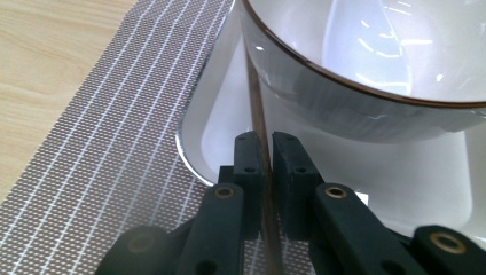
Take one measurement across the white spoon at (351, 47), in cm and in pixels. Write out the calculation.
Physical size ≈ 3.7 cm
Endpoints: (323, 47), (401, 47)
Size in the image = 401 - 323 = 78 px
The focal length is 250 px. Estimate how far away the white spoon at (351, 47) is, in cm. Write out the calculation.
Depth = focal length * physical size / size in the image = 250 * 3.7 / 78 = 11.9 cm
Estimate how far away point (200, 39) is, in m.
0.17
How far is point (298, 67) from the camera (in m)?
0.07
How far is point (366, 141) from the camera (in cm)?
9.4
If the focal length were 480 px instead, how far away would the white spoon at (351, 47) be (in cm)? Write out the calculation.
Depth = focal length * physical size / size in the image = 480 * 3.7 / 78 = 22.8 cm
